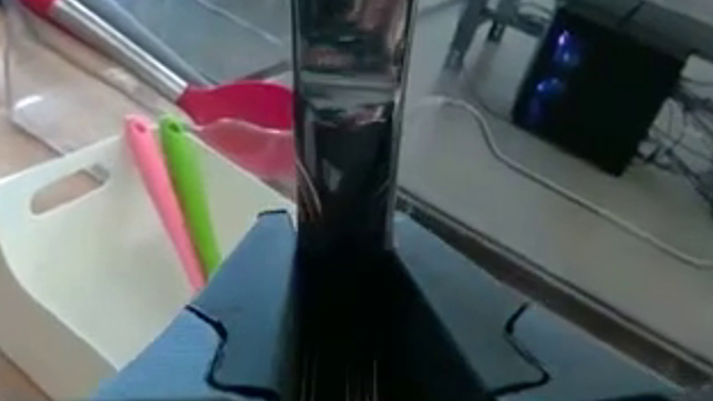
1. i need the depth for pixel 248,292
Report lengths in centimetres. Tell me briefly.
Roughly 7.9 cm.
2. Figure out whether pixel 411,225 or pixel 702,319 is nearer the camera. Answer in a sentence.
Pixel 411,225 is nearer the lens.
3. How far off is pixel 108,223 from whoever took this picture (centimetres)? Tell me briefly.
41.4 cm.
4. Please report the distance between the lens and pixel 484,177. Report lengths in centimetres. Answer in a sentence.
Pixel 484,177 sits about 253.5 cm away.
